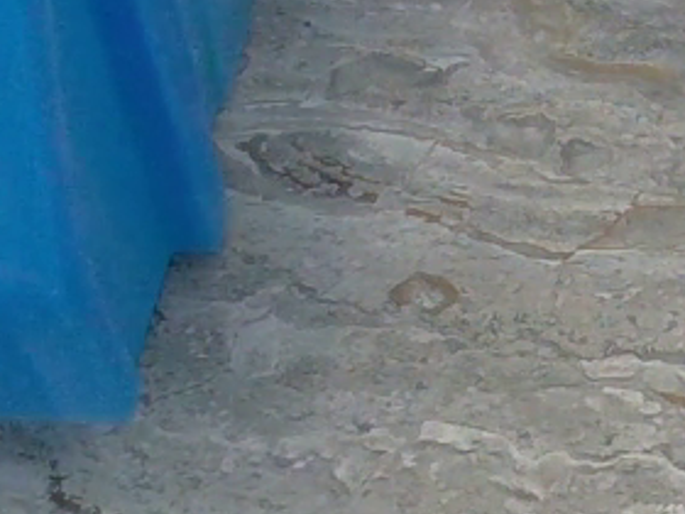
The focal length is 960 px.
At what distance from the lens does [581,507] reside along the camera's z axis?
16.4 cm

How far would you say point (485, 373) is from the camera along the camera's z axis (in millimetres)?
187

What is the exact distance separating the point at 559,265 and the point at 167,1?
0.094m

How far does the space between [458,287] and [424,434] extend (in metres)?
0.038

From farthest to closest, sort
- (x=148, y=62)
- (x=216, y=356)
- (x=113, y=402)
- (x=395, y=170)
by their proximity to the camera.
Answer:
(x=395, y=170) > (x=216, y=356) > (x=148, y=62) > (x=113, y=402)

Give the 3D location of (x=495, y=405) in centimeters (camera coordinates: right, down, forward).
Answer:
(3.0, 2.9, 18.2)

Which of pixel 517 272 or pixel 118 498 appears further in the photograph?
pixel 517 272

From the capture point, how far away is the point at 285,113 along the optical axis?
0.253m

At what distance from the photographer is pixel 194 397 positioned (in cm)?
19.2

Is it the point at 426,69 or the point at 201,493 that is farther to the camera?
the point at 426,69

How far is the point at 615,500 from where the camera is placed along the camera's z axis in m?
0.164

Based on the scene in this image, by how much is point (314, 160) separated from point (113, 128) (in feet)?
0.226

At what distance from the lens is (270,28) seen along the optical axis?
281 millimetres

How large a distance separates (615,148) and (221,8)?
0.103 m

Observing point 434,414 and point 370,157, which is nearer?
point 434,414

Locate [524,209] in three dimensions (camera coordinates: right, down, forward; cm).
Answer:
(4.2, -1.1, 21.9)

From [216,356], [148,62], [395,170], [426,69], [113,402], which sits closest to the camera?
[113,402]

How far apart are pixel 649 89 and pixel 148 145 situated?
130 mm

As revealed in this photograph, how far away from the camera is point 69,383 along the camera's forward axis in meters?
0.151

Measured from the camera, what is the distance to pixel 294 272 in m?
0.213

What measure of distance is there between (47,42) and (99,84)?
0.038m

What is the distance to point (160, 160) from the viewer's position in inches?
7.60

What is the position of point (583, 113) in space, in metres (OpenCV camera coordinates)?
(0.061, -0.036, 0.241)
